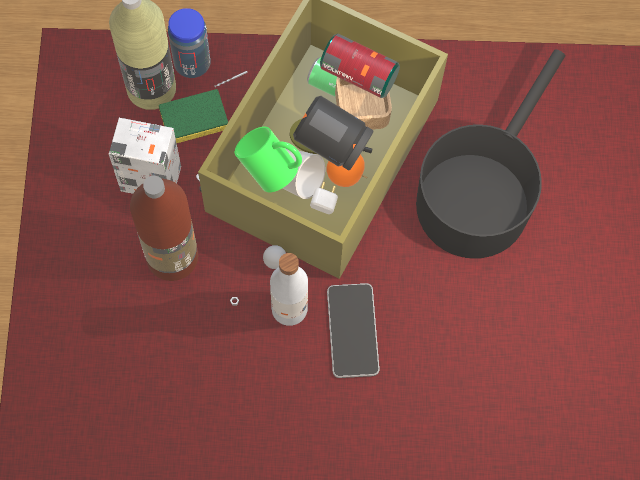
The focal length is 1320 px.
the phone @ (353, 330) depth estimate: 2.2 metres
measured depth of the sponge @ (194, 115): 2.3 metres
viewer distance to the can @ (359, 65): 2.2 metres
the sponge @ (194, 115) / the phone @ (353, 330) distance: 0.5 metres
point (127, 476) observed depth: 2.1 metres
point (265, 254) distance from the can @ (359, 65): 0.4 metres
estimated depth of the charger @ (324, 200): 2.2 metres
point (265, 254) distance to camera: 2.2 metres
